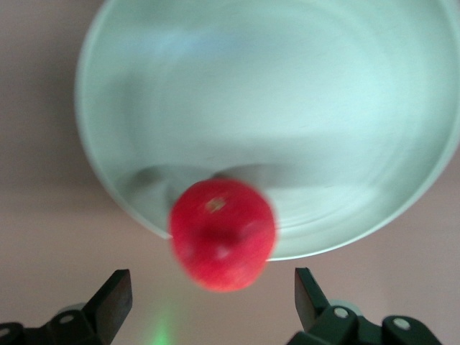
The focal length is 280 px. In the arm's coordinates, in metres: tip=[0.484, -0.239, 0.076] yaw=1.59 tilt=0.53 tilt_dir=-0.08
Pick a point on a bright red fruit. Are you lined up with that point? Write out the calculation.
Bright red fruit: at (223, 234)
Spot straight below the gripper: (214, 267)
Error right in the image ≈ 0.005 m
Error up in the image ≈ 0.018 m
Image right, in the arm's axes = (cos(yaw), sin(yaw)) = (cos(1.59), sin(1.59)) = (-0.019, 1.000)
Image up, in the arm's axes = (-sin(yaw), cos(yaw)) = (-1.000, -0.019)
Move = error right × image right + error up × image up = 0.005 × (-0.019, 1.000) + 0.018 × (-1.000, -0.019) = (-0.018, 0.005) m
Goal = tip + move = (0.484, -0.239) + (-0.018, 0.005) = (0.466, -0.234) m
Length of the move = √((-0.018)² + 0.005²) = 0.019 m
Lined up (within 0.02 m)? 0.019 < 0.02, so yes
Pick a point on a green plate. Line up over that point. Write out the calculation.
Green plate: at (287, 108)
Spot straight below the gripper: (214, 267)
Error right in the image ≈ 0.044 m
Error up in the image ≈ 0.071 m
Image right, in the arm's axes = (cos(yaw), sin(yaw)) = (cos(1.59), sin(1.59)) = (-0.019, 1.000)
Image up, in the arm's axes = (-sin(yaw), cos(yaw)) = (-1.000, -0.019)
Move = error right × image right + error up × image up = 0.044 × (-0.019, 1.000) + 0.071 × (-1.000, -0.019) = (-0.072, 0.043) m
Goal = tip + move = (0.484, -0.239) + (-0.072, 0.043) = (0.412, -0.196) m
Length of the move = √((-0.072)² + 0.043²) = 0.084 m
Lined up to begin with (within 0.02 m)? 0.084 ≥ 0.02, so no
